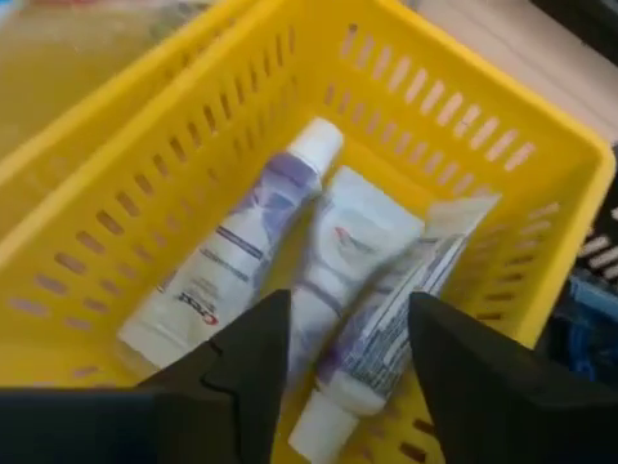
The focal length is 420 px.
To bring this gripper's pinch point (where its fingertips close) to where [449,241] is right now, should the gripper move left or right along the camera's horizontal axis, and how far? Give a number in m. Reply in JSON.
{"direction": "right", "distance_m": 0.034}

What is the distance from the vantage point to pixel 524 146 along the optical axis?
13.5cm

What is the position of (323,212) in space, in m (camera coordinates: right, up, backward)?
(0.005, 0.007, -0.151)

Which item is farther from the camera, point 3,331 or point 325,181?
point 325,181

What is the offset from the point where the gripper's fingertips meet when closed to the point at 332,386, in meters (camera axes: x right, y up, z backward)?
(-0.006, -0.027, -0.016)

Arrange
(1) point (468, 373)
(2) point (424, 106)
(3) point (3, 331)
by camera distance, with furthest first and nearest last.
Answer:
(2) point (424, 106) → (3) point (3, 331) → (1) point (468, 373)

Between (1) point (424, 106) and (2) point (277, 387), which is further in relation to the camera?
(1) point (424, 106)

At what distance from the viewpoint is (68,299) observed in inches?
4.72

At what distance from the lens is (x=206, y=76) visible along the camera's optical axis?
0.12 meters

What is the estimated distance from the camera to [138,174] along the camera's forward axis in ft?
0.39

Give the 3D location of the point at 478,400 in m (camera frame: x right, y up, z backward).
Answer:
(0.028, -0.028, -0.068)

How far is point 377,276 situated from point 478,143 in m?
0.06

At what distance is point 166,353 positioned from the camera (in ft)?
0.42

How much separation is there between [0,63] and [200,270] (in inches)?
2.96

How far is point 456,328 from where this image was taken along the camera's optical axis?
8.0cm

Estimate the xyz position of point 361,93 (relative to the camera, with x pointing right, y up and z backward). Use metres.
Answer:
(0.020, 0.053, -0.159)

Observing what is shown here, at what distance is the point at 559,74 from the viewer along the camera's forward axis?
20.6 cm

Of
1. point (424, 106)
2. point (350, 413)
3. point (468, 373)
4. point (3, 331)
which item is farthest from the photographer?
point (424, 106)

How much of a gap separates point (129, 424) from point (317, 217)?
0.389 feet

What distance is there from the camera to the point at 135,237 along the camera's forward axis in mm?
134

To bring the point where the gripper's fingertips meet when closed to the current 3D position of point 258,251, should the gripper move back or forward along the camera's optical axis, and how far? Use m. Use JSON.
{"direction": "forward", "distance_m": 0.030}

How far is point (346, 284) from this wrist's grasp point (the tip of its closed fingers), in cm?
2.9

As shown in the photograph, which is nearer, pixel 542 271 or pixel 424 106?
pixel 542 271

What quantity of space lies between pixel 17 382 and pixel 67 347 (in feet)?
0.08

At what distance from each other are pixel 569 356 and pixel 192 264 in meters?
0.14

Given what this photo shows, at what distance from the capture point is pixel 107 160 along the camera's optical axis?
106 millimetres
